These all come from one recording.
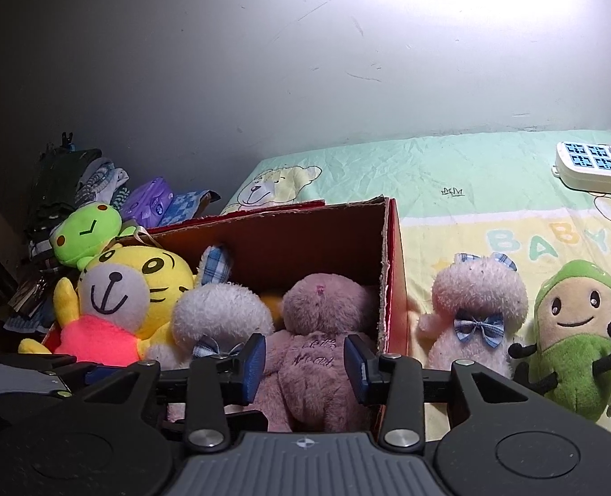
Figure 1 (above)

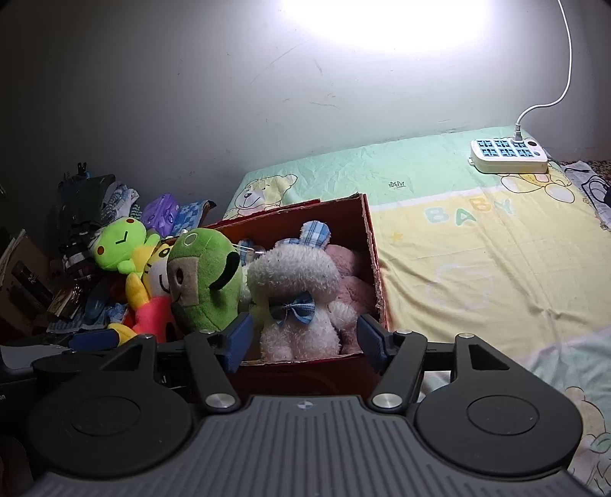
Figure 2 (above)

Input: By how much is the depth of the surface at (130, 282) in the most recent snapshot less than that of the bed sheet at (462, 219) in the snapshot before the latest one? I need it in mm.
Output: 88 mm
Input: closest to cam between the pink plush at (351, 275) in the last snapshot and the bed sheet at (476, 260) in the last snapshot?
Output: the pink plush
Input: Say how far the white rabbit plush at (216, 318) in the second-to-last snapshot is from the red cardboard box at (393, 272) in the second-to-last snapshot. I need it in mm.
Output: roughly 121 mm
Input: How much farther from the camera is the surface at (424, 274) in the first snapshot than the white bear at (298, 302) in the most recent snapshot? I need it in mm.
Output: 99 mm
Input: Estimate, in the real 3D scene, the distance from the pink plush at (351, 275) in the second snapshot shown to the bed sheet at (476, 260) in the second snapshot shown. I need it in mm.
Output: roughly 196 mm
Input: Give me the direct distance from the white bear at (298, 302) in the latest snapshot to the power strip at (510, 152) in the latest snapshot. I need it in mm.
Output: roughly 515 mm
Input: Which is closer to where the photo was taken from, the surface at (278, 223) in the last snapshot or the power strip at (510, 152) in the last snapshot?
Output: the surface at (278, 223) in the last snapshot
